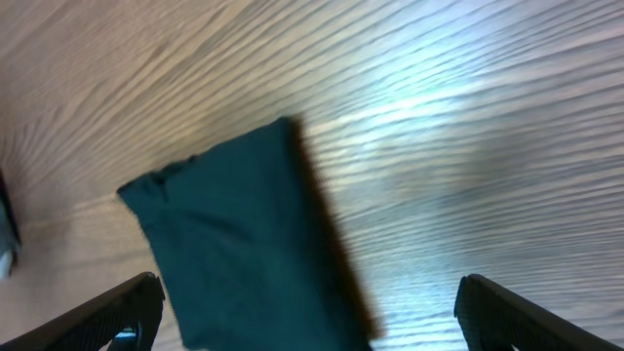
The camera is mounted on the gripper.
Looking at the gripper, is the dark fabric seen at (224,208) off to its left or its right?
Options: left | right

left

The dark fabric seen at (224,208) is how far from the camera?
Options: 17.0 cm | 25.4 cm | 7.6 cm | 11.4 cm

25.4 cm

